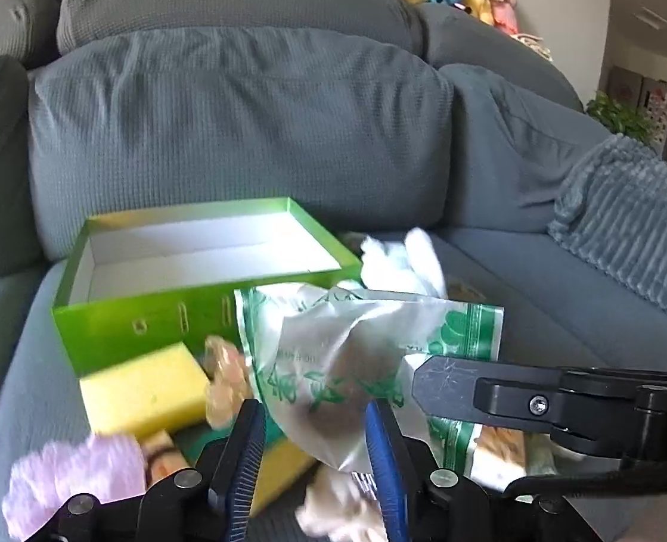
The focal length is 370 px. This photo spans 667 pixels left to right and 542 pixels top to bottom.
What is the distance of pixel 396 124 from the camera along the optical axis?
53.6 cm

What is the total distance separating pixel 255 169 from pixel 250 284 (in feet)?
0.71

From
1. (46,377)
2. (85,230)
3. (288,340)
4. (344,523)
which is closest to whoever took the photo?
(288,340)

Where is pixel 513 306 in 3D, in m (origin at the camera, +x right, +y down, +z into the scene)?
(0.256, 0.044, 0.477)

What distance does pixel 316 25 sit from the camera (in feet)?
1.78

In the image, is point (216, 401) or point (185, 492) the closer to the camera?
point (185, 492)

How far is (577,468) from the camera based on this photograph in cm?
22.5

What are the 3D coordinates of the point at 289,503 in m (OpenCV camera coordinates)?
(-0.026, 0.141, 0.190)

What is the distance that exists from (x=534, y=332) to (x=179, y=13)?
71.3 centimetres

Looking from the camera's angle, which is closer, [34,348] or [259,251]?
[34,348]

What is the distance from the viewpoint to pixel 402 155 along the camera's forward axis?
0.55m

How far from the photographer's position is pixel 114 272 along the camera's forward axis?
395mm

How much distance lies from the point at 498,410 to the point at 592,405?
0.03 m

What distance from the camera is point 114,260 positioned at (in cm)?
41.4

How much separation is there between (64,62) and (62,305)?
35.7cm

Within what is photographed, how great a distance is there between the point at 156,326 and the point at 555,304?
56.5 centimetres

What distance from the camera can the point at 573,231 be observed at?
73.3cm

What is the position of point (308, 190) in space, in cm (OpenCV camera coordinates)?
(-3.4, -11.1, 49.8)

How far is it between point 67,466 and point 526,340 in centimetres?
45.5

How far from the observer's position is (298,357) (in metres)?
0.11

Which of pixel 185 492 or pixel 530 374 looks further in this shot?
pixel 530 374

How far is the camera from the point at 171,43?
40.0 centimetres

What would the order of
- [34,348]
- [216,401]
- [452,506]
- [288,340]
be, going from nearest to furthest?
1. [452,506]
2. [288,340]
3. [216,401]
4. [34,348]
